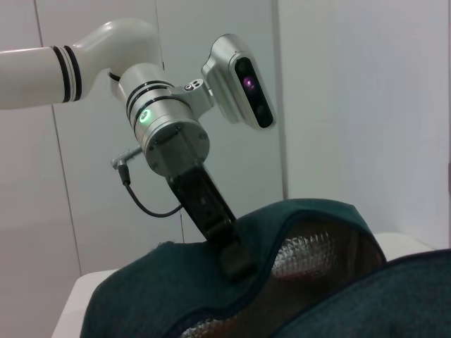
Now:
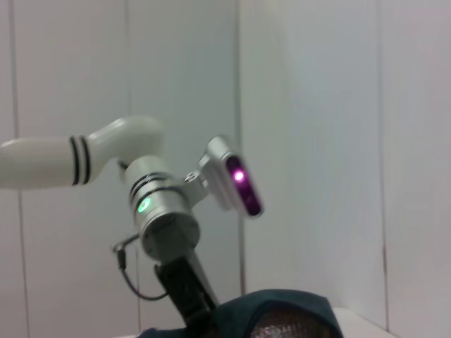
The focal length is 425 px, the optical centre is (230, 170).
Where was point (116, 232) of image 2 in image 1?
hidden
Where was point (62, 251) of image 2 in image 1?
[101, 183]
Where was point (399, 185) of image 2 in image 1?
out of view
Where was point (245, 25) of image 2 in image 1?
out of view
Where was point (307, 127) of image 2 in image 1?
[353, 33]
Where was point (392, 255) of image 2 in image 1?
out of view
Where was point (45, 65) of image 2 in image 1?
out of view
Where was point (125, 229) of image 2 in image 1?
hidden
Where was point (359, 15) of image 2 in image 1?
out of view
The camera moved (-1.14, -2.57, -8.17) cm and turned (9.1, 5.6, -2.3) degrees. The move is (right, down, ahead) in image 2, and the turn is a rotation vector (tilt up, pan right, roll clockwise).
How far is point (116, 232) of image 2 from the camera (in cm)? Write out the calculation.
In image 1: hidden, so can't triangulate
Depth ≈ 152.6 cm
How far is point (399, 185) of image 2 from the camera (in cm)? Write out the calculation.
In image 1: out of view, so can't triangulate
Depth ≈ 69.5 cm
